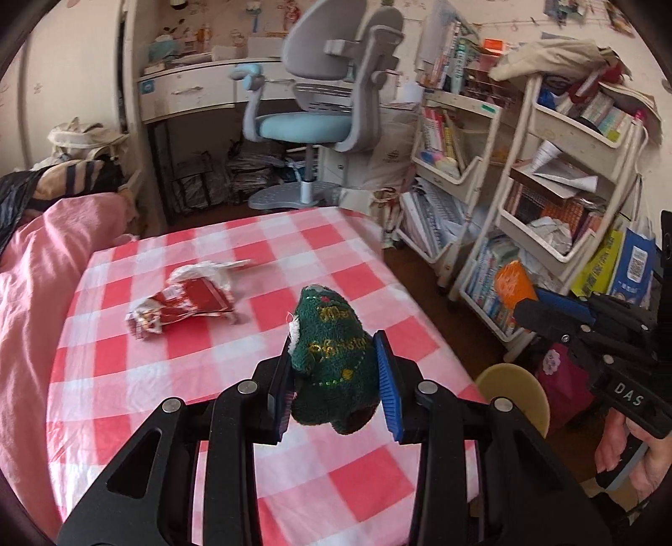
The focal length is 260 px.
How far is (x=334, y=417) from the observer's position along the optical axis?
3.71 inches

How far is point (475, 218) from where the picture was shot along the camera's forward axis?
73.6 centimetres

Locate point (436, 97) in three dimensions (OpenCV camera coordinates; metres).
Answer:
(0.346, -0.597, 0.680)

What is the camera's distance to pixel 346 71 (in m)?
0.55

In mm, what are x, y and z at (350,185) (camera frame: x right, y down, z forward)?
(68, -378, 1065)

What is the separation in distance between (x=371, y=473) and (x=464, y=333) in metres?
0.76

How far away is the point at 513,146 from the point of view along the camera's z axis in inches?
19.90

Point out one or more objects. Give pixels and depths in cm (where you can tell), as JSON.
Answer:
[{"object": "crumpled red-and-white wrapper", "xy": [185, 300], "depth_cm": 27.3}, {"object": "white desk", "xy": [189, 88], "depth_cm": 70.9}, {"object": "pink quilt", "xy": [38, 269]}, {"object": "red-and-white checked tablecloth", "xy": [218, 374], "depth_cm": 22.7}, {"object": "grey desk chair", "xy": [318, 105], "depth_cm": 62.2}, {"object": "dark green knitted sock", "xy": [336, 356], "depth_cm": 9.7}]

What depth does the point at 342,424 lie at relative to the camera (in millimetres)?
101

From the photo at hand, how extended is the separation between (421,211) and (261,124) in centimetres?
62.4

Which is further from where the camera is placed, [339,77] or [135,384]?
[339,77]

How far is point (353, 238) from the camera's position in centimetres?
41.3

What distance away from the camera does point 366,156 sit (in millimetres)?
896

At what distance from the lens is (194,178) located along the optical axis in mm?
1152

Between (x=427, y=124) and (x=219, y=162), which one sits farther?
(x=219, y=162)

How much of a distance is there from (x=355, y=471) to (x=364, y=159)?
961 mm

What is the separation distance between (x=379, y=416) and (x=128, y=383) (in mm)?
262

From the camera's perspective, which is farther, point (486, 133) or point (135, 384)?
point (486, 133)
